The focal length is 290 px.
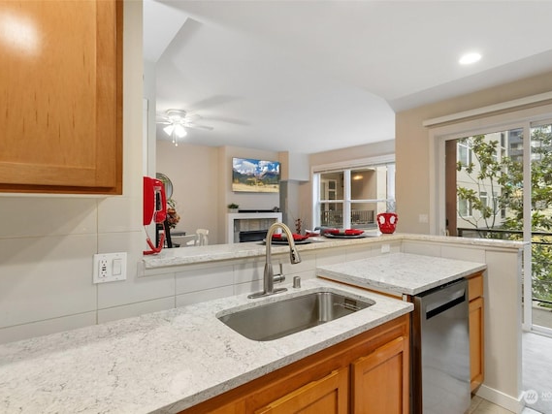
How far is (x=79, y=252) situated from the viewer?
3.58 ft

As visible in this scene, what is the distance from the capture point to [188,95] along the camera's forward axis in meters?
3.48

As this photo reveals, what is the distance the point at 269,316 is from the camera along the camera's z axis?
1.42 m

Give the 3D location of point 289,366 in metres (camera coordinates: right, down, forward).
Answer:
(0.04, 0.51, 0.92)

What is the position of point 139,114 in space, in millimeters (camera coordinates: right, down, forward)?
(-570, -386, 1227)

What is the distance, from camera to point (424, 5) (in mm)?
1759

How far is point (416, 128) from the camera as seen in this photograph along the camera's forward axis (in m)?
3.60

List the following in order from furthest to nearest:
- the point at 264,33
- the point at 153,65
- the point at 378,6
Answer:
the point at 153,65 > the point at 264,33 > the point at 378,6

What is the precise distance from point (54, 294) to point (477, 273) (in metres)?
2.30

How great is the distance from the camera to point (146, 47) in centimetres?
229

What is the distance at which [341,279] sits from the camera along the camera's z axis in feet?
5.47

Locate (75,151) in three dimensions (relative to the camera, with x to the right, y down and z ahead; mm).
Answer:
(-559, -154, 824)

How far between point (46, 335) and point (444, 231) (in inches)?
146

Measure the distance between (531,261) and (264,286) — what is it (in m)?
3.01

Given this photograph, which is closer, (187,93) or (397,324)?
(397,324)

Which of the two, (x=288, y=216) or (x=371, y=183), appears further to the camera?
(x=288, y=216)

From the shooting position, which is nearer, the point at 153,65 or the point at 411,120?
the point at 153,65

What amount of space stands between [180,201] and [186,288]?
4.98 m

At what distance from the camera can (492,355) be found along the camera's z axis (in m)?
1.90

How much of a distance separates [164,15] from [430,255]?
259 centimetres

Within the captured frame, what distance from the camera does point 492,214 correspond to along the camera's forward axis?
3.17m

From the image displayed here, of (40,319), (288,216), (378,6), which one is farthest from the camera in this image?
(288,216)

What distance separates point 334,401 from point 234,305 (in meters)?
0.55
